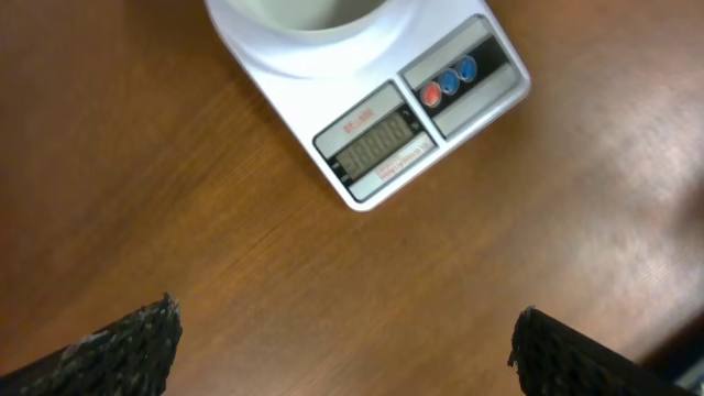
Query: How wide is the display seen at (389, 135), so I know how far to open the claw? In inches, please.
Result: 0.8
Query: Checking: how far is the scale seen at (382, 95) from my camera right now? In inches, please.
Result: 9.4
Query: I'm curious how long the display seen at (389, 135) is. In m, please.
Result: 0.052
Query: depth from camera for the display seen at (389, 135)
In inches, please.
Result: 9.6
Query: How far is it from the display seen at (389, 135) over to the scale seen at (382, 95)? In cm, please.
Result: 2.7
